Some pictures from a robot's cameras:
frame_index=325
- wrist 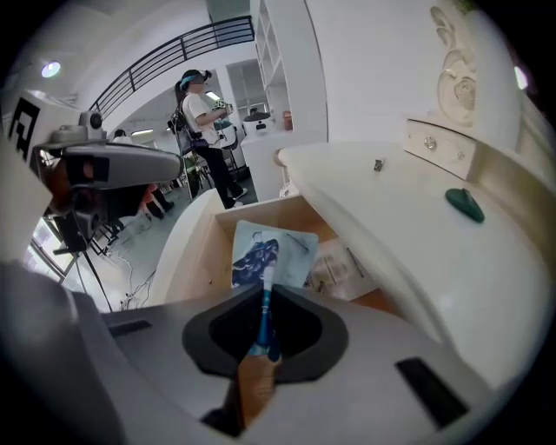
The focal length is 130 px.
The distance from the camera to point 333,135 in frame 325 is 73.7 centimeters.
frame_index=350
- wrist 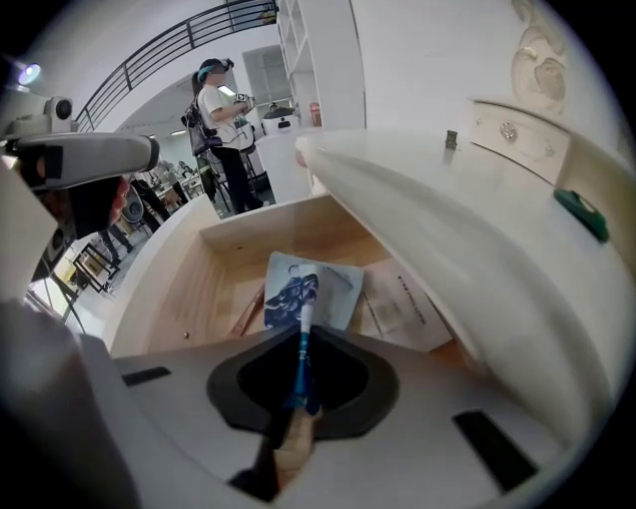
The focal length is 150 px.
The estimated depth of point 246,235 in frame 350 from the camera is 18.6 centimeters.
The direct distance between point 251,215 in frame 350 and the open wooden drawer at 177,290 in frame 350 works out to 11.6 centimeters.
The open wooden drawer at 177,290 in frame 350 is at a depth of 11.2 centimeters.
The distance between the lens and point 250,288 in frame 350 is 18.6 centimeters.
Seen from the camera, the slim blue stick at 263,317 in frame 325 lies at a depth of 9.2 centimeters.
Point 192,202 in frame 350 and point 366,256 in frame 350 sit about 26.4 centimeters from each other.
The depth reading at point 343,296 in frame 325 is 15.7 centimeters.
